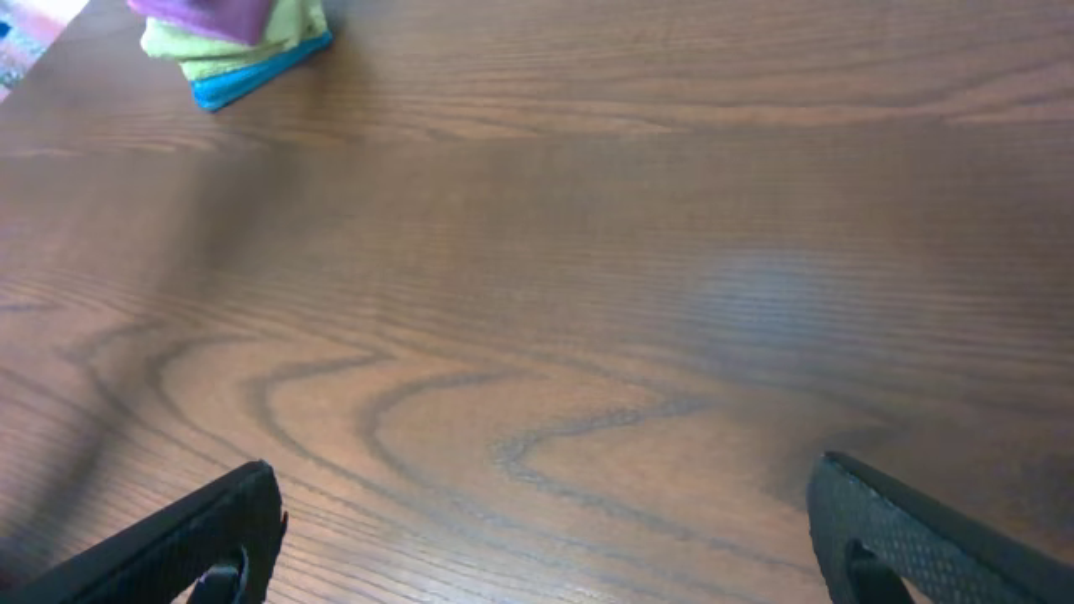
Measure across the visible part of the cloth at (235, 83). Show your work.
True size ≈ 11.7 cm
Edge pixels: (194, 99), (306, 56)
Size in pixels = √((306 − 194)² + (99 − 56)²) = 120 px
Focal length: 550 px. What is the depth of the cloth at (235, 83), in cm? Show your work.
Distance from the camera = focal length × true size / size in pixels = 550 × 11.7 / 120 = 53.6 cm
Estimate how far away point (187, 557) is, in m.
0.075
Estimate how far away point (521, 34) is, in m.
0.457
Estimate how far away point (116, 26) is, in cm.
75.8
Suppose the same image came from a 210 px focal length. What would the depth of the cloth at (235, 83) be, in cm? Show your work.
Distance from the camera = focal length × true size / size in pixels = 210 × 11.7 / 120 = 20.5 cm
